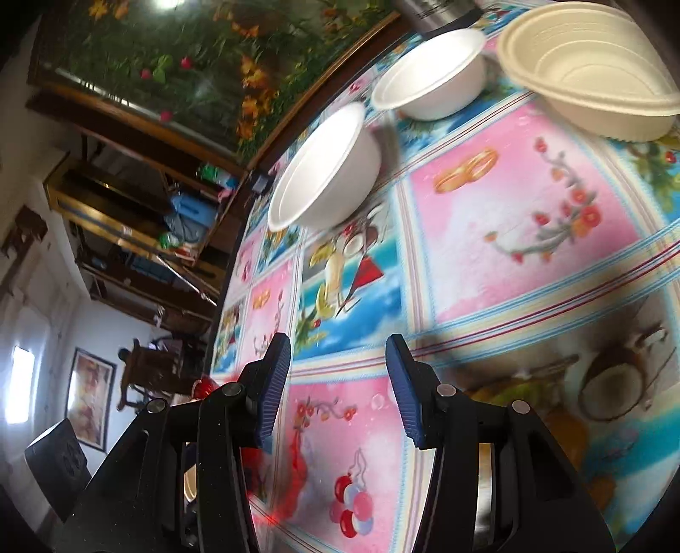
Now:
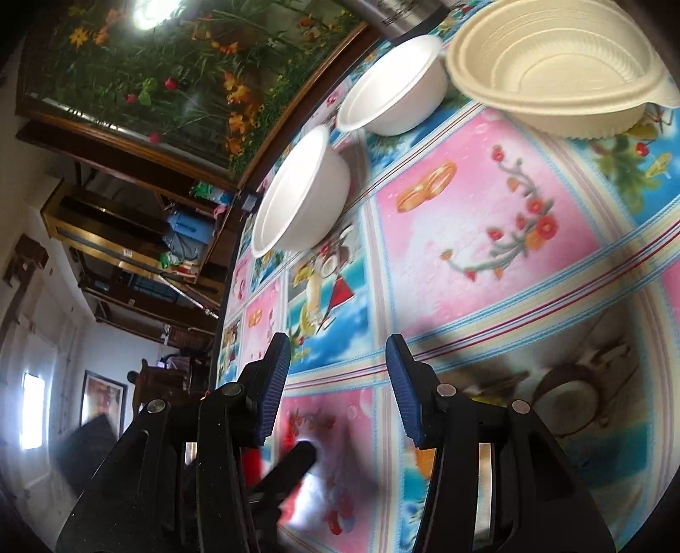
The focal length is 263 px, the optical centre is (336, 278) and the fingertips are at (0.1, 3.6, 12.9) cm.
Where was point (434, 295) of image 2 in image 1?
[479, 277]
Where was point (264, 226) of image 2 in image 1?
[282, 204]
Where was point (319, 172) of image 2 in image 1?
[353, 147]
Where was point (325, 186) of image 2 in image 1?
[356, 164]
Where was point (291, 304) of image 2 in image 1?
[306, 285]
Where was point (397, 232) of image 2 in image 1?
[435, 213]
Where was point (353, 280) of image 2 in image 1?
[383, 260]
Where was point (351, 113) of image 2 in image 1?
[386, 94]
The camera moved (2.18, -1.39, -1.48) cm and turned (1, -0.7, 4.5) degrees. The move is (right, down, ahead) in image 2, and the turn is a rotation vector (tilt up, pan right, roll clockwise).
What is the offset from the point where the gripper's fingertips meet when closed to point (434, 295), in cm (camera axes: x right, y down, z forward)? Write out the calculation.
In image 1: (479, 277)
Lens distortion: too large to triangulate
Estimated depth: about 13.7 cm
Right of the camera: about 5.4 cm
Down from the camera: about 1.0 cm
From the fingertips = (right, down, depth) - fingertips = (5.4, 1.0, 13.7) - (0.1, 3.6, 12.9) = (5.3, -2.6, 0.8) cm
Would the fingertips close on that exact spot? no
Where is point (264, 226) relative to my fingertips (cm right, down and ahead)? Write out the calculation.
In image 1: (282, 204)
Lens distortion: small
Without the rotation = (282, 204) rotated by (-1, 0.7, -4.5) degrees = (280, 213)
Parallax in x = 280 - 264 = 16 px
Pixels from centre = 280 - 336 = -56 px
Depth = (focal length * move right - pixels from centre * move ahead) / parallax = (263 * 2.18 - (-56) * (-1.48)) / 16 = (573.34 - 82.88) / 16 = 490.46 / 16 = 30.7 cm
Right of the camera: about -8.8 cm
Down from the camera: about -6.2 cm
From the fingertips = (right, down, depth) - fingertips = (-8.8, -6.2, 30.7) - (0.1, 3.6, 12.9) = (-8.9, -9.8, 17.8) cm
Would the fingertips close on that exact spot? no
